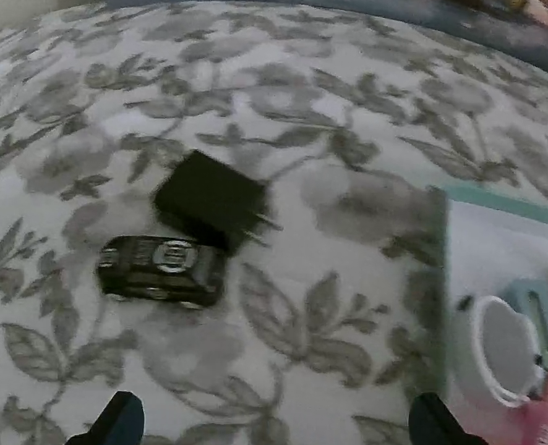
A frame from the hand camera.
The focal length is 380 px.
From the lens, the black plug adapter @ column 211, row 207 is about 20 centimeters away.
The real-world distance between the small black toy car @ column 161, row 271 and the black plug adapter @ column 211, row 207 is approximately 4 centimeters.
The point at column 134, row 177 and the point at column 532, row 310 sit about 26 centimeters from each other.
